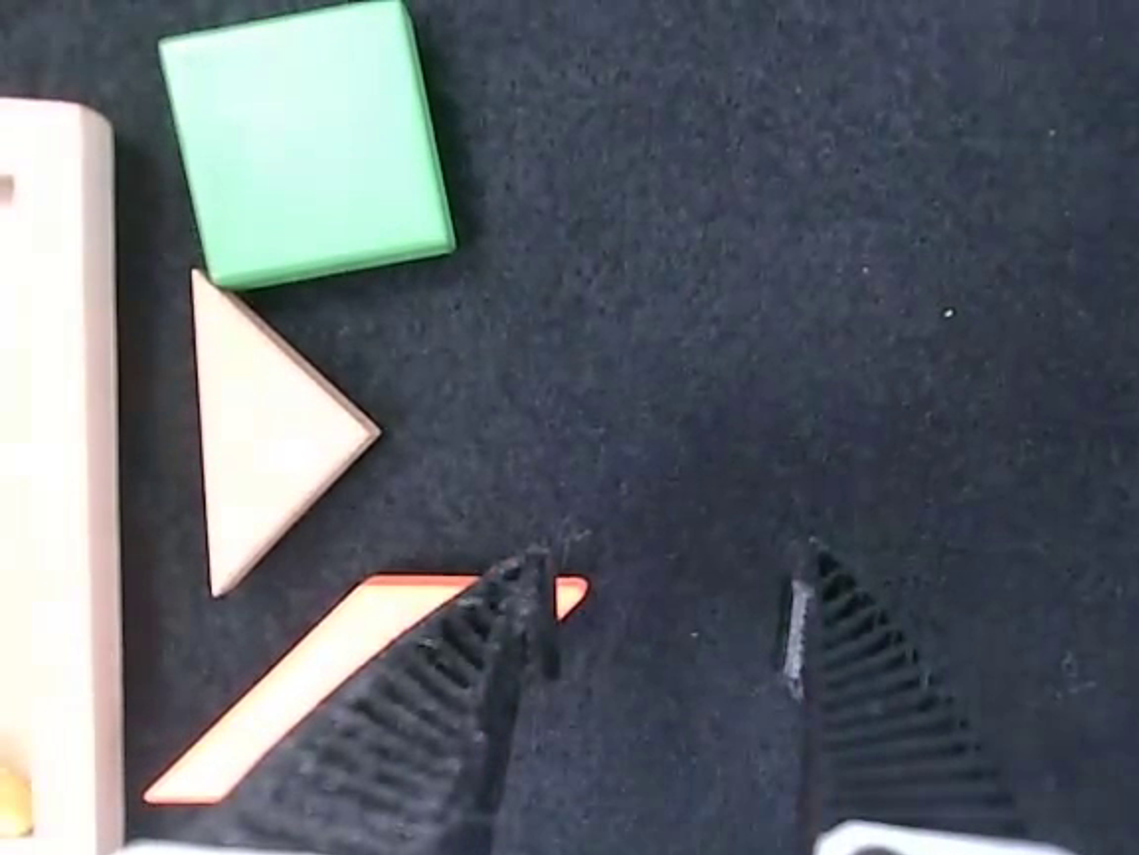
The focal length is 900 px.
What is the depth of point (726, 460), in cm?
14.8
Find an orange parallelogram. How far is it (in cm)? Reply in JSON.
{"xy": [388, 604], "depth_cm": 13.9}
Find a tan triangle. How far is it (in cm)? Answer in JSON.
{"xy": [283, 434], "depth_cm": 13.6}
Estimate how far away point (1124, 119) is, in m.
0.146
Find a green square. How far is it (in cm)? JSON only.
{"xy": [305, 133], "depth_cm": 13.1}
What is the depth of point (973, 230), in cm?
14.6
